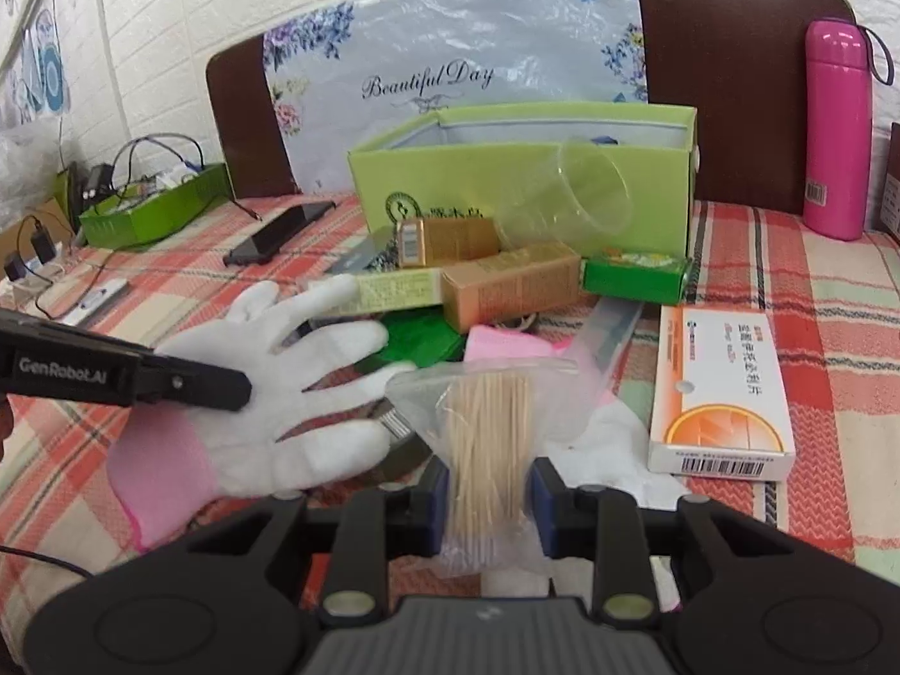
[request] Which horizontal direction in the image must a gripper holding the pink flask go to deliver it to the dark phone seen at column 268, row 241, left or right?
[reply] left
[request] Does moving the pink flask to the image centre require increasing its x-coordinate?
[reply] no
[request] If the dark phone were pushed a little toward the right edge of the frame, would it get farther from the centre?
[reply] no
